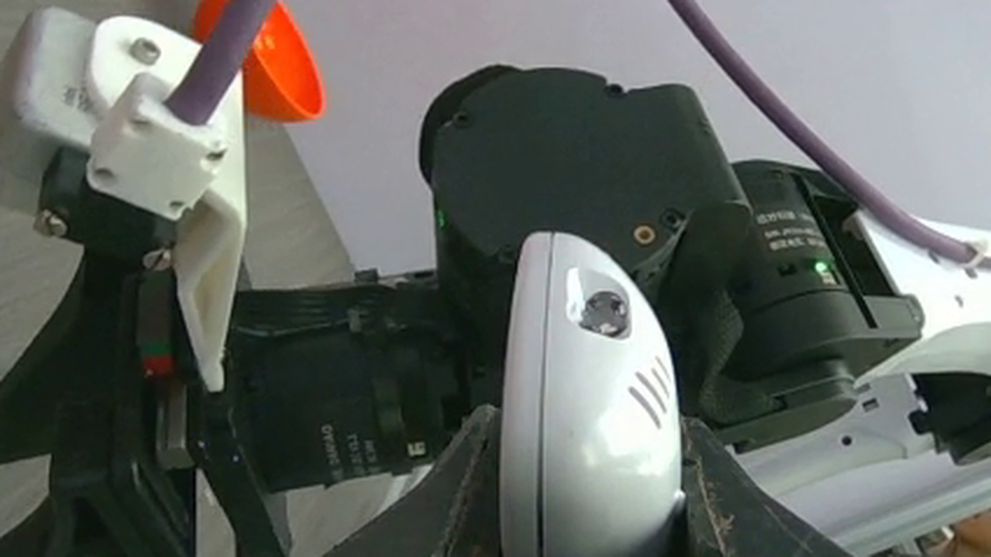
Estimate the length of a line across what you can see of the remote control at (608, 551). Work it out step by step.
Actual size ≈ 1.8 cm
Endpoints: (500, 551), (670, 551)
Size in the image = 670 - 500 = 170 px
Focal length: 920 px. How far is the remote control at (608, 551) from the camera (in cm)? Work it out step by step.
Distance from the camera = focal length * actual size / size in the image = 920 * 1.8 / 170 = 9.7 cm
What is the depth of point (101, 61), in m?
0.176
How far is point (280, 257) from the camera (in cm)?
62.9
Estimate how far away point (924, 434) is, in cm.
47.1
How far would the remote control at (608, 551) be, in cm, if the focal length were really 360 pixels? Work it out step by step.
Distance from the camera = focal length * actual size / size in the image = 360 * 1.8 / 170 = 3.8 cm
